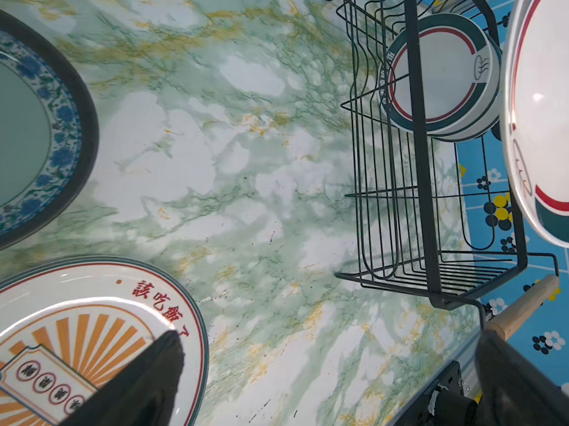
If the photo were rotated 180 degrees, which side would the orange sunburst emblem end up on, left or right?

Right

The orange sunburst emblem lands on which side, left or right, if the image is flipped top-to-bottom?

Left

